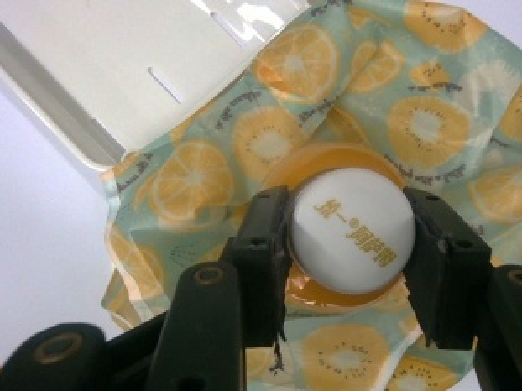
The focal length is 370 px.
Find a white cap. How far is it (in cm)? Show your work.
Location: (351, 229)
Endpoints: (289, 230), (413, 230)
Span in pixels = 413 − 289 = 124 px
Actual span ≈ 3.2 cm
Distance = focal length × actual span ÷ span in pixels = 370 × 3.2 ÷ 124 = 9.5 cm
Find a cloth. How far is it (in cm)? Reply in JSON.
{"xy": [391, 76], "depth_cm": 23.0}
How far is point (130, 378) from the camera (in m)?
0.06
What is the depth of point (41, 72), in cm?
26.3
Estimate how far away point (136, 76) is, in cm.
26.9
